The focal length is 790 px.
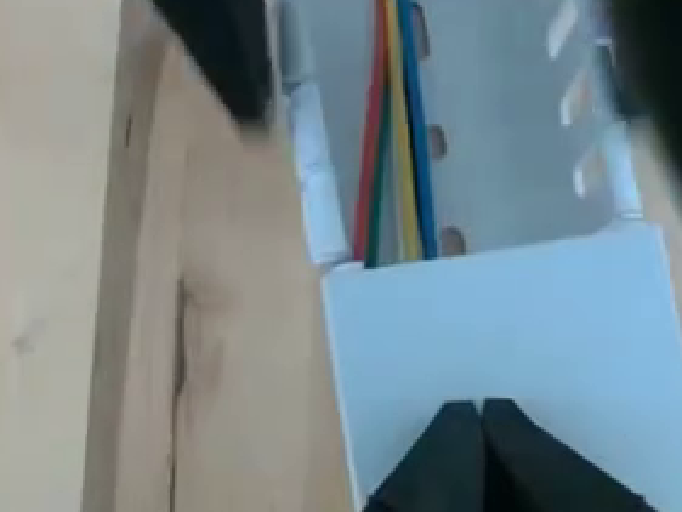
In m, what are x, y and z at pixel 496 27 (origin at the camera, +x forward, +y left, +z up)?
(0.130, -0.026, 0.037)

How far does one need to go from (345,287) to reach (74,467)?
6.3 cm

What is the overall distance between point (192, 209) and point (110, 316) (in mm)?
24

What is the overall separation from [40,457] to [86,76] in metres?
0.069

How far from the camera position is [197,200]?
14.4 centimetres

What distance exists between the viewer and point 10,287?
0.469 feet

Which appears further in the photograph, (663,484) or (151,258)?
(151,258)

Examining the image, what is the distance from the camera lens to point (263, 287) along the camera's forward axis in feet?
0.461

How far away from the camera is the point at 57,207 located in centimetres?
14.6

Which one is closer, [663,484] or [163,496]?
[663,484]

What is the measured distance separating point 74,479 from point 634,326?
0.096 meters

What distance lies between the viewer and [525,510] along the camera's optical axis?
7.6 centimetres

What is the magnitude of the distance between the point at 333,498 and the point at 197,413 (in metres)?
0.028

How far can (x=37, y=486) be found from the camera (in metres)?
0.137

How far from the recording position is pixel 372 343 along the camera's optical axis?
0.106 metres

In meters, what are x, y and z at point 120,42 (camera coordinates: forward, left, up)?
(0.151, 0.040, 0.039)

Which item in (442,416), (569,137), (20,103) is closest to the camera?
(442,416)

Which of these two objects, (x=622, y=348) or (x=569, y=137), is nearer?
(x=622, y=348)

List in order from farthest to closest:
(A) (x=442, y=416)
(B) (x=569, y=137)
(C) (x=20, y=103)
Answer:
(C) (x=20, y=103) → (B) (x=569, y=137) → (A) (x=442, y=416)

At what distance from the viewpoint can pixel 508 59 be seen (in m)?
0.129

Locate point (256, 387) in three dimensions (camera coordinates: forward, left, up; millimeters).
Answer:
(138, 14, -23)

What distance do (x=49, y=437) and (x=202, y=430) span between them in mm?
26

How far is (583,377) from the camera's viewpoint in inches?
4.04
